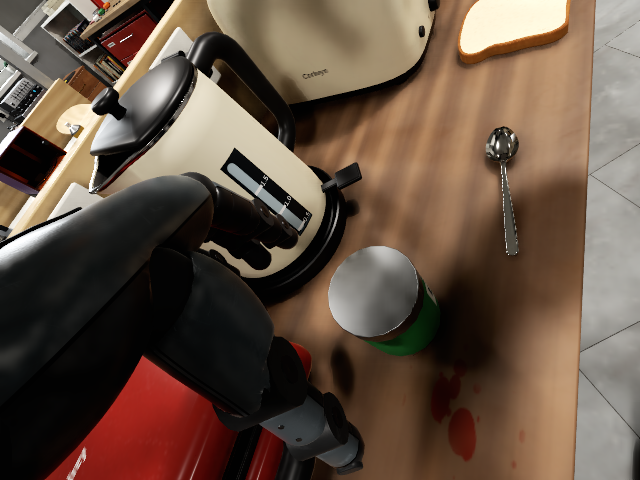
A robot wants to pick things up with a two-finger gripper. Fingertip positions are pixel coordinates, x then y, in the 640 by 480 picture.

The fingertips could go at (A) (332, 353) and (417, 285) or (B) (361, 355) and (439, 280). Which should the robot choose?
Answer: B

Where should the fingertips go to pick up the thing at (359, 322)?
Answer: [[347, 341], [420, 260]]

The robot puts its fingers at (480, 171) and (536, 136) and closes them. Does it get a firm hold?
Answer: Yes

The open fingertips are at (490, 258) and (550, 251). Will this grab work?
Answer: No

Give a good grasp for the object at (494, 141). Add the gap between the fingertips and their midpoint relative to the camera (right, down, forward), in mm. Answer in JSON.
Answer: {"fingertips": [[488, 182], [521, 173]], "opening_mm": 28, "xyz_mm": [176, -59, 316]}

